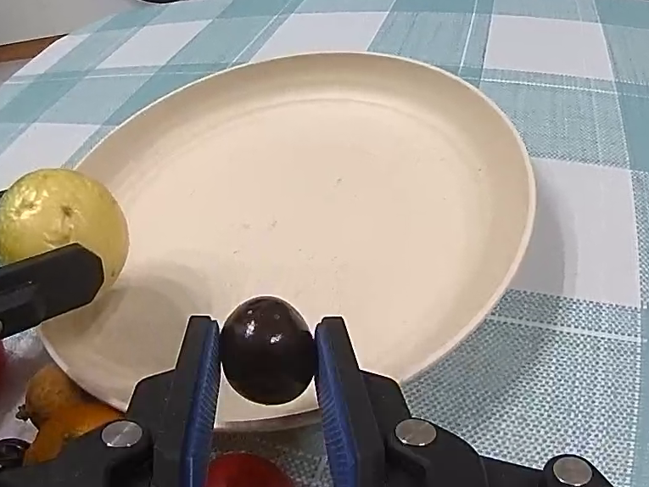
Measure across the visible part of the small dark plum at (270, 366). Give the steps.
True size ≈ 2.6 cm
Edge pixels: (257, 297), (278, 405)
Apparent size = √((278 - 257)² + (405 - 297)²) = 110 px
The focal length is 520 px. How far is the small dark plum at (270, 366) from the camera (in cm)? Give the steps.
Depth = focal length × true size / apparent size = 520 × 2.6 / 110 = 12.3 cm
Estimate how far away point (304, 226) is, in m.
0.20
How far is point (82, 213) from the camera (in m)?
0.15
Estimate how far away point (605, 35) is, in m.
0.26
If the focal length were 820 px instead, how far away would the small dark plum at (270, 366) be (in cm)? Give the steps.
Depth = focal length × true size / apparent size = 820 × 2.6 / 110 = 19.4 cm
